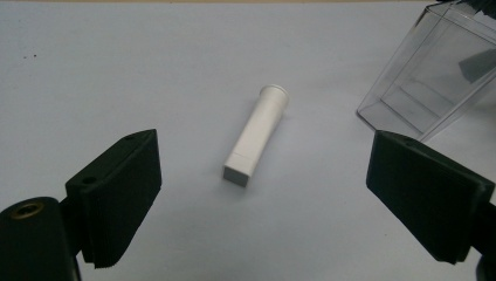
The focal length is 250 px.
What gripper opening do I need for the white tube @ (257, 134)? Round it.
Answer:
0.02 m
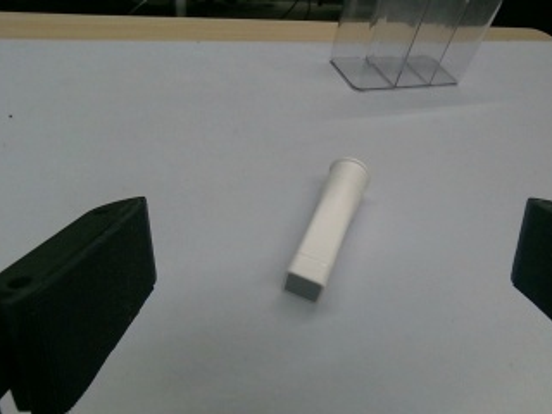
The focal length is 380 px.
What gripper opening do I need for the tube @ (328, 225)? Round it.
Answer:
0.02 m
